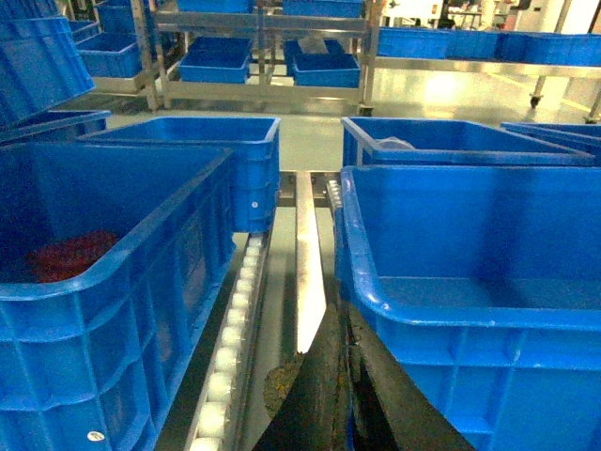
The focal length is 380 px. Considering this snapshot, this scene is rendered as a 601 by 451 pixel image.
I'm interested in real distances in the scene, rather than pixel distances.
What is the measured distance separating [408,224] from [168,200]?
309mm

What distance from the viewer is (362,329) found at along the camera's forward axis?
89mm

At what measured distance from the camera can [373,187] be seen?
1.597 ft

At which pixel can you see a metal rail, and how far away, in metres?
(309, 272), 0.543 metres

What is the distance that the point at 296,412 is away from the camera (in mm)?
68

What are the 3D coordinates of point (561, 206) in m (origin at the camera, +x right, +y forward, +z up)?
(0.325, 0.490, 0.036)

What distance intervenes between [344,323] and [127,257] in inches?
6.85

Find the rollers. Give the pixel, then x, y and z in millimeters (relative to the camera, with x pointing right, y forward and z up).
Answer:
[236,320], at (-89, 460, -105)

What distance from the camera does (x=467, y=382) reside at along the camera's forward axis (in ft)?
0.662

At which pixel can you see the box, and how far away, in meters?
[470,349], 0.190 meters

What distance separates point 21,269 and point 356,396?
62.2cm

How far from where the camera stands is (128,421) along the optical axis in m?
0.264

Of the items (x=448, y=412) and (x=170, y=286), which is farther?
(x=170, y=286)

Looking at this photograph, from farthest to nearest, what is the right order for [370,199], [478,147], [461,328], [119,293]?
[478,147] > [370,199] > [119,293] > [461,328]

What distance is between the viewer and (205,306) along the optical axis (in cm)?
45.5

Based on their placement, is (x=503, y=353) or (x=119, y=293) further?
(x=119, y=293)

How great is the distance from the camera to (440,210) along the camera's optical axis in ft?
1.634

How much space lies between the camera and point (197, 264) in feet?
1.396

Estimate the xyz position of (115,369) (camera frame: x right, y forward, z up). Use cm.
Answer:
(-12.3, 24.0, -8.6)

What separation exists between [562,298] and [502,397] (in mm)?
373
